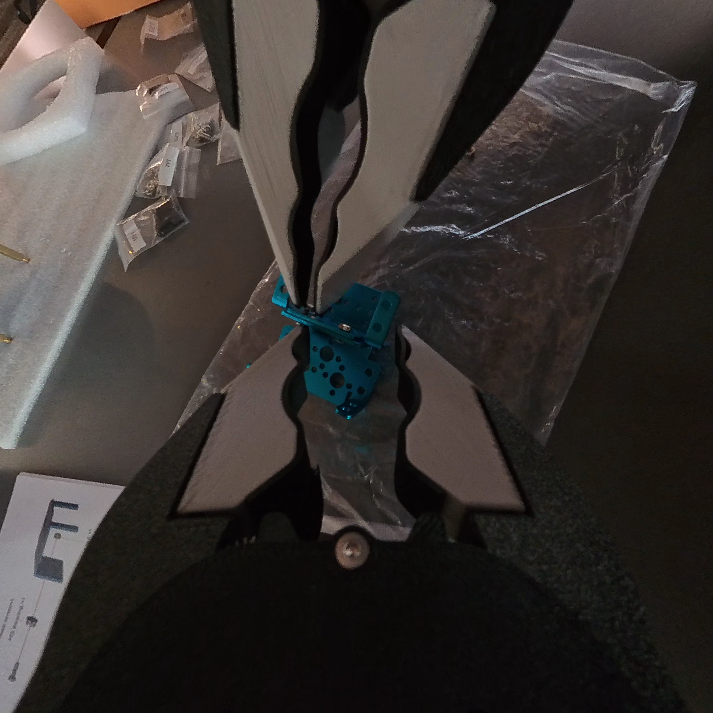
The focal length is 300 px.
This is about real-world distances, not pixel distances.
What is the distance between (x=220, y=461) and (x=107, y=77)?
440 millimetres

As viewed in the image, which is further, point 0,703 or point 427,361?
point 0,703

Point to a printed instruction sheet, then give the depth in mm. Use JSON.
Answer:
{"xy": [35, 559], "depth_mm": 176}

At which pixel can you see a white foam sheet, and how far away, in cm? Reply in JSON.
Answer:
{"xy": [58, 231], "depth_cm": 24.7}

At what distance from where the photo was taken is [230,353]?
7.15 inches

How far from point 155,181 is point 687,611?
15.05 inches

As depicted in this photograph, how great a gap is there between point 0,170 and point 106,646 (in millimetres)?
462

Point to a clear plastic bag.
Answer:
(540, 231)

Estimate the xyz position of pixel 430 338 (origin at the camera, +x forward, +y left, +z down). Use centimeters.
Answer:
(15.5, -3.8, -0.9)

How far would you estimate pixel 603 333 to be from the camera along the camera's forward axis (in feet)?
0.447

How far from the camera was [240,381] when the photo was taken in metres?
0.097

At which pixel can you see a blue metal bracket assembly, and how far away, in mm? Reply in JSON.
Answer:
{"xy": [335, 370], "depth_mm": 150}

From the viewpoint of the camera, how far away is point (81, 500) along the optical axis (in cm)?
18.0

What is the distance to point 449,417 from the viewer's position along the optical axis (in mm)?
84

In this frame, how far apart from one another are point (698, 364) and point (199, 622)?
0.188 meters

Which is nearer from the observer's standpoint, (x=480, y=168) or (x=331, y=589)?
(x=331, y=589)

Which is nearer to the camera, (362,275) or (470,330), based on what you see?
(470,330)

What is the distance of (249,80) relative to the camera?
8.4 cm

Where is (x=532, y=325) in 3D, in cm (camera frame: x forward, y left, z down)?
(14.4, -8.5, -1.5)

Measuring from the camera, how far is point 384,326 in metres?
0.130

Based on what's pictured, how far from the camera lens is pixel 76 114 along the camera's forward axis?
265mm
